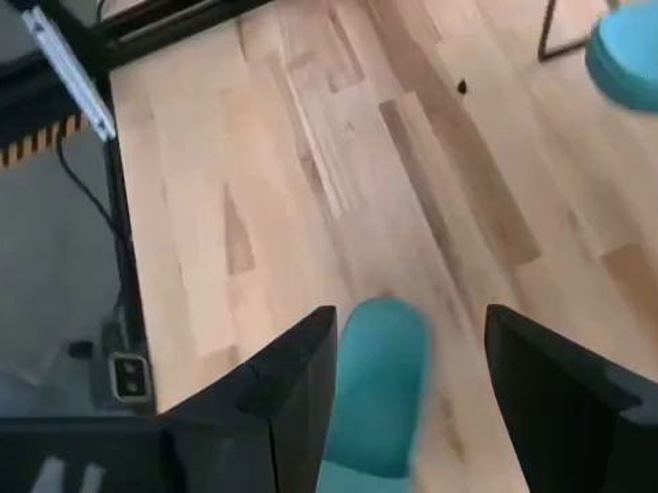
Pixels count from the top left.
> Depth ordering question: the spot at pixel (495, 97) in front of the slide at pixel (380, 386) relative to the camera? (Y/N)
N
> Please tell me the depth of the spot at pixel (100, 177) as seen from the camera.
Its depth is about 0.577 m.
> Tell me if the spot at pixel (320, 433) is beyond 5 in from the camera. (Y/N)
N
